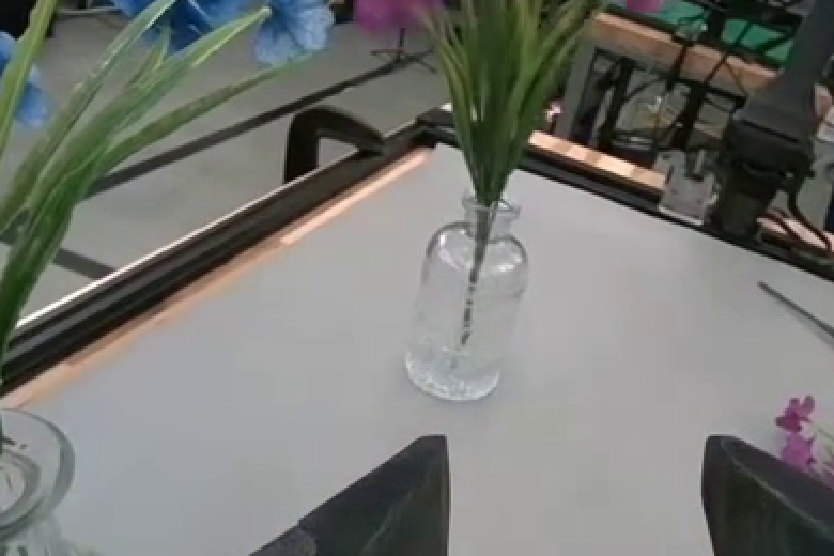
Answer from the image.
**If this image were mirrored top-to-bottom, would the vase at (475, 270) then be to the right or left of the purple flower at (798, 409)?
Options: right | left**
left

**Tap the vase on its right side, camera view. Does the vase end up farther or closer, relative to the purple flower at (798, 409)?
Options: closer | farther**
farther

**Reading the image line by line, starting at the top like a page of text, which of the vase or the purple flower at (798, 409) comes later?
Options: the purple flower | the vase**
the purple flower

